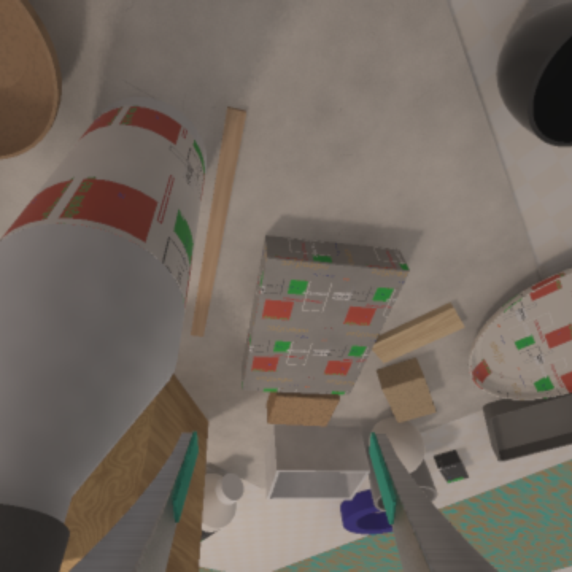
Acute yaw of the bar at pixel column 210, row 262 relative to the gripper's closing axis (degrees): 75
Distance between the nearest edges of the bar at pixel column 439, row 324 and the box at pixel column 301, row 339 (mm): 8
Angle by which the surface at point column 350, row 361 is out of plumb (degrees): 90
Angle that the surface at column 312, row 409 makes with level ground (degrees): 0
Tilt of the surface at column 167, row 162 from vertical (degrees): 0
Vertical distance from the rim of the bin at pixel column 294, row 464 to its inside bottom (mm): 47
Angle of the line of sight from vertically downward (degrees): 41
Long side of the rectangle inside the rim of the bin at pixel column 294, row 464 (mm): 92
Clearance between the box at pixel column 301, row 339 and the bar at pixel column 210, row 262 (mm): 28
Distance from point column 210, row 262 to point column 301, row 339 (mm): 90
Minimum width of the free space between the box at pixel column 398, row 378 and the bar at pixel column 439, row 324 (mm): 14
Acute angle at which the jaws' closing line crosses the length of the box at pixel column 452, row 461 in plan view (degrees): 62
